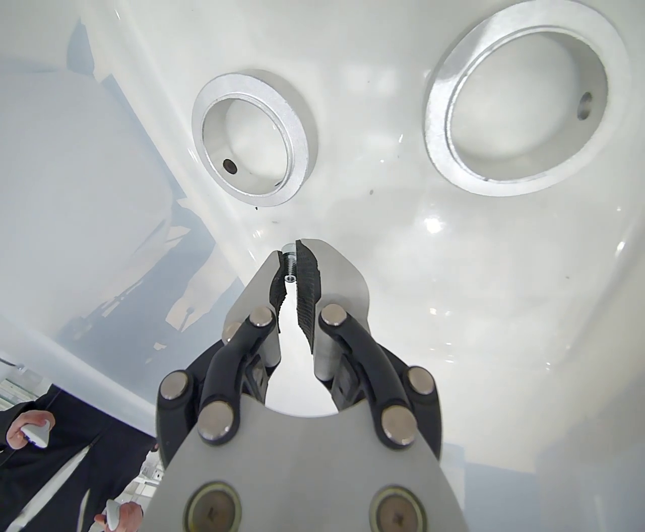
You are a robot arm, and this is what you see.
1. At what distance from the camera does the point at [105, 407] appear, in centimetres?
8.4 centimetres
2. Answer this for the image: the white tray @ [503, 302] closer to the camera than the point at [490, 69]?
no
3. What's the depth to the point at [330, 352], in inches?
3.4 inches
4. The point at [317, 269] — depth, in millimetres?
109 millimetres
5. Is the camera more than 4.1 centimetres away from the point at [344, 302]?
yes
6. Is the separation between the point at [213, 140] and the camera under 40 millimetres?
no
